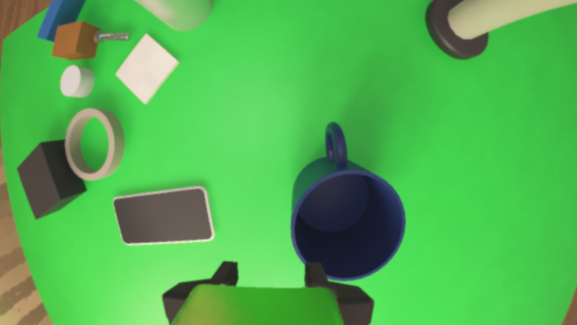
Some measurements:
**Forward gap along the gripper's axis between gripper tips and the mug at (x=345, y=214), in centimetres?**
About 15.4 centimetres.

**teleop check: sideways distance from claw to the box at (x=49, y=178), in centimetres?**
I'd say 29.8 centimetres to the left.

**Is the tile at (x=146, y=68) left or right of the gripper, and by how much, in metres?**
I'd say 0.162 metres to the left.

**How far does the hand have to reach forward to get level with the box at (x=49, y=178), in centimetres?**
Roughly 10.7 centimetres.

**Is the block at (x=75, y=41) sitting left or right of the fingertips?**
The answer is left.

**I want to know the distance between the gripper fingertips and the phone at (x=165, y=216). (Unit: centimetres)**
My estimate: 21.1 centimetres.

